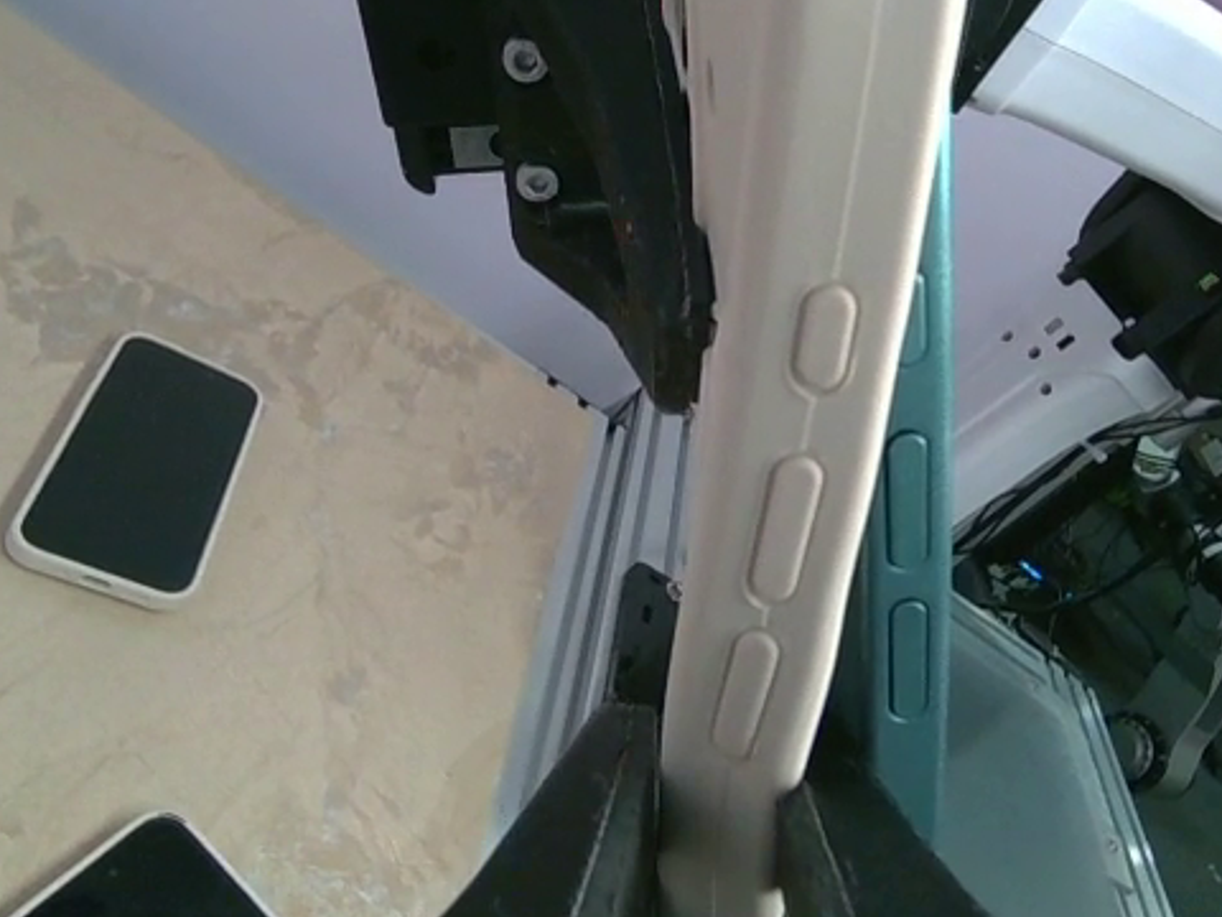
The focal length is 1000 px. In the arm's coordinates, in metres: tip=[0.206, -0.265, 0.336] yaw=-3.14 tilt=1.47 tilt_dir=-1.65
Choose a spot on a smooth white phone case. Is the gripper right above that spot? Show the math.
Smooth white phone case: at (42, 561)
Going straight down, the gripper lands: below the image
Gap right in the image ≈ -0.098 m
Gap up in the image ≈ 0.235 m
Image right, in the arm's axes = (cos(yaw), sin(yaw)) = (cos(-3.14), sin(-3.14)) = (-1.000, -0.002)
Image up, in the arm's axes = (-sin(yaw), cos(yaw)) = (0.002, -1.000)
Move = gap right × image right + gap up × image up = -0.098 × (-1.000, -0.002) + 0.235 × (0.002, -1.000) = (0.098, -0.235) m
Goal = tip + move = (0.206, -0.265) + (0.098, -0.235) = (0.304, -0.500) m
Length of the move = √(0.098² + (-0.235)²) = 0.255 m
Lined up (within 0.02 m)? 0.255 ≥ 0.02, so no
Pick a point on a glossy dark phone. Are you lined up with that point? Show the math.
Glossy dark phone: at (126, 505)
Going straight down, the gripper lands: below the image
Gap right in the image ≈ -0.086 m
Gap up in the image ≈ 0.277 m
Image right, in the arm's axes = (cos(yaw), sin(yaw)) = (cos(-3.14), sin(-3.14)) = (-1.000, -0.002)
Image up, in the arm's axes = (-sin(yaw), cos(yaw)) = (0.002, -1.000)
Move = gap right × image right + gap up × image up = -0.086 × (-1.000, -0.002) + 0.277 × (0.002, -1.000) = (0.087, -0.277) m
Goal = tip + move = (0.206, -0.265) + (0.087, -0.277) = (0.293, -0.542) m
Length of the move = √(0.087² + (-0.277)²) = 0.290 m
Lined up (within 0.02 m)? 0.290 ≥ 0.02, so no
